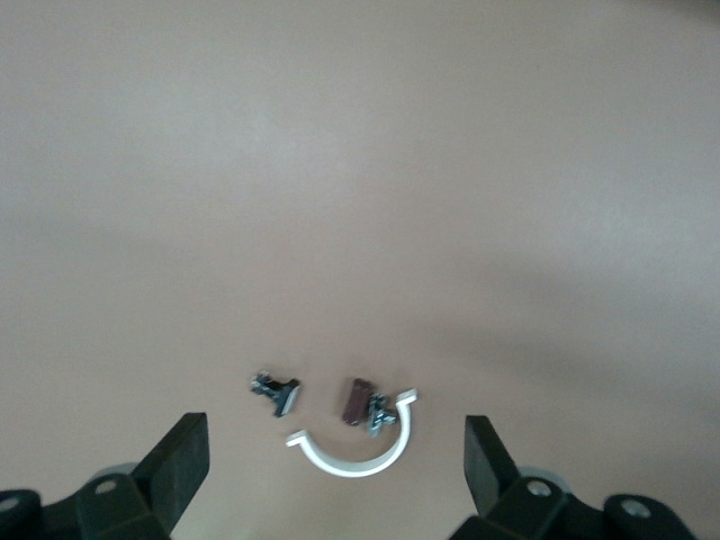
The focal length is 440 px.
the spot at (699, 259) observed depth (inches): 22
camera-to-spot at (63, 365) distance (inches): 26
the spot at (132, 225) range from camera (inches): 24
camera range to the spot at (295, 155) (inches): 23
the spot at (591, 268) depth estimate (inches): 23
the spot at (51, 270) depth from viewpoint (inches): 25
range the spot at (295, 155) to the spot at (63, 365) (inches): 19
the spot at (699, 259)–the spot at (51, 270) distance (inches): 36
